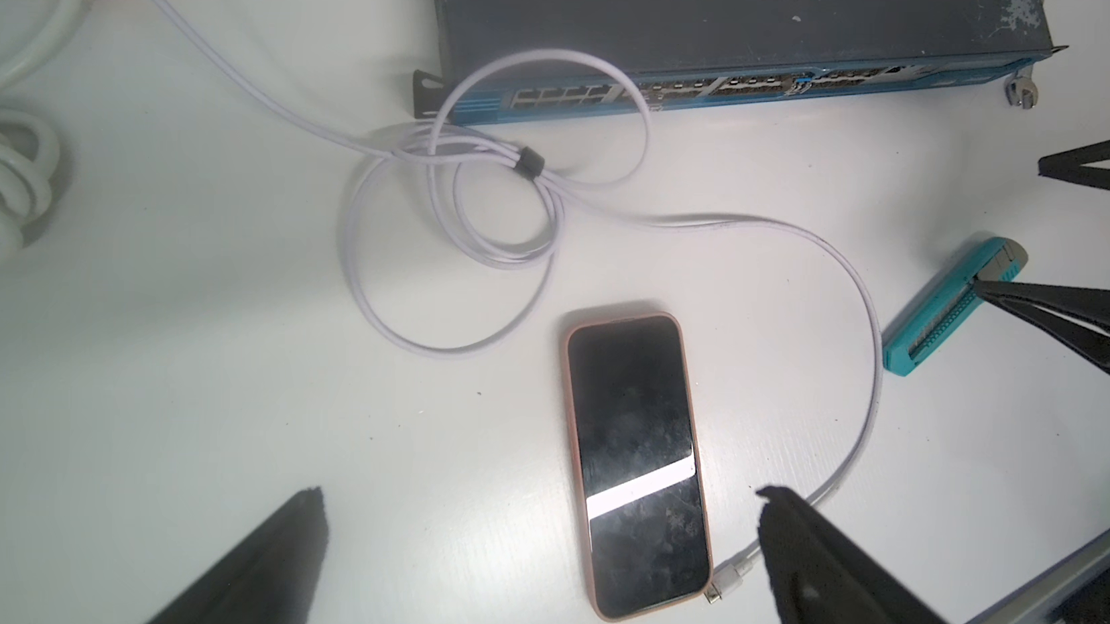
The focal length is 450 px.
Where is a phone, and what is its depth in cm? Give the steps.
Position in the image: (643, 511)
Edge pixels: (576, 474), (697, 459)
Apparent size = √((697 − 576)² + (474 − 459)²) = 122 px
Real size ≈ 7.2 cm
Distance = focal length × real size ÷ apparent size = 450 × 7.2 ÷ 122 = 26.6 cm
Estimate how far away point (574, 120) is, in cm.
28.0
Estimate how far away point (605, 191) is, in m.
0.279
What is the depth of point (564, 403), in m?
0.257
